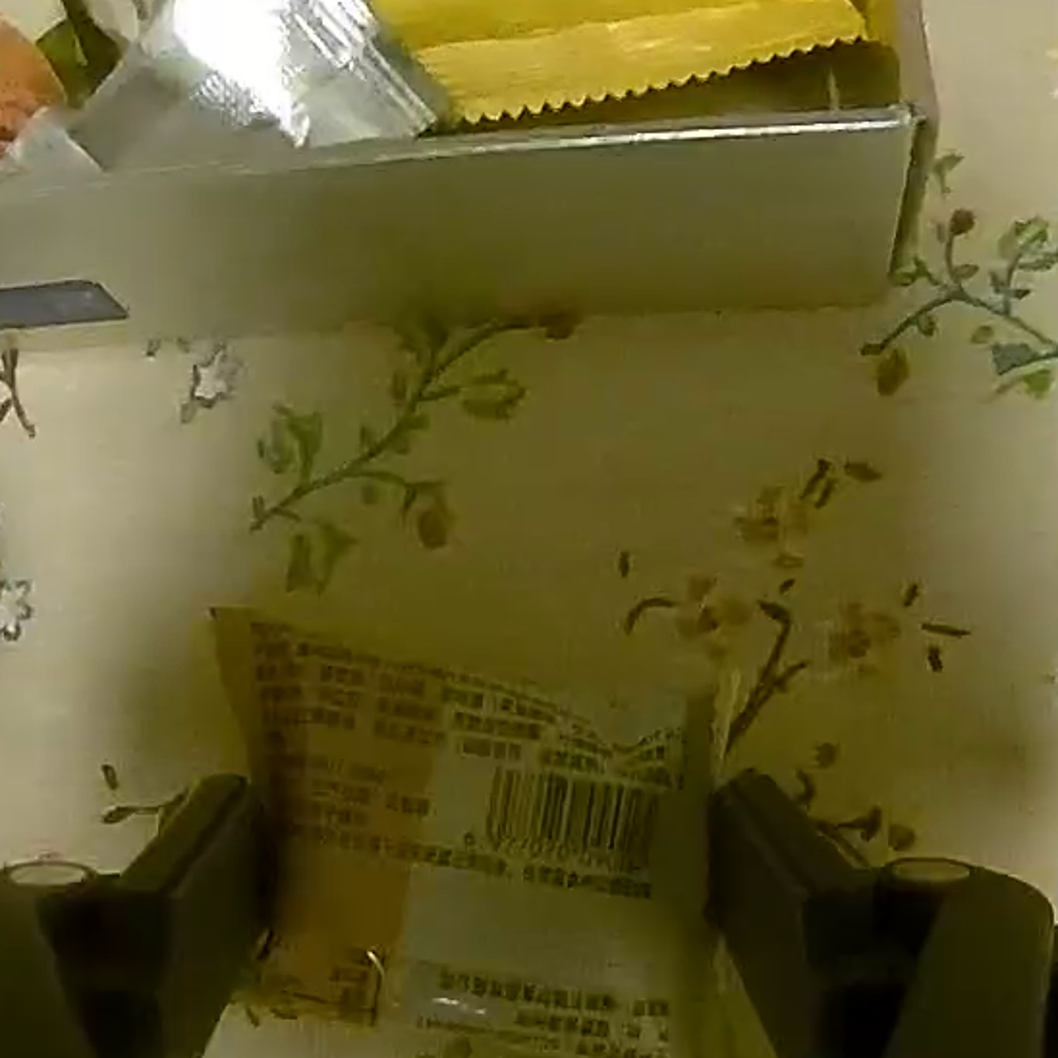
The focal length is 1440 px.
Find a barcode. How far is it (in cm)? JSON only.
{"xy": [568, 819], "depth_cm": 13.8}
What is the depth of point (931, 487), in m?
0.191
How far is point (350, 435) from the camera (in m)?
0.205
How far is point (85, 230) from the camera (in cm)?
18.0
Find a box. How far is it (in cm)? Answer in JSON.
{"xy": [761, 192], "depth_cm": 17.3}
